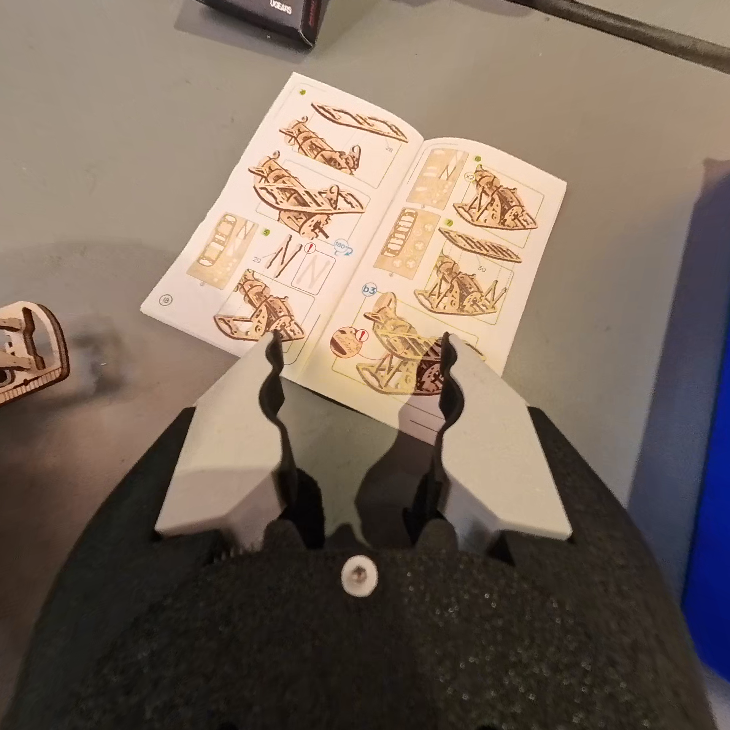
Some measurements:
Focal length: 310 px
Q: What depth would a depth sensor at the camera report for the surface at (292, 90), in m?
A: 0.196 m
Q: What margin of depth does the surface at (86, 186) have over the surface at (106, 638), in m?
A: 0.131 m
Q: Which is the far one, the surface at (210, 292) or the surface at (615, 602)?
A: the surface at (210, 292)
Q: Is the surface at (196, 180) more distant from the camera than 0.3 m? Reply YES or NO.
A: NO
Q: please estimate depth for the surface at (35, 338)
(in m)
A: 0.154 m
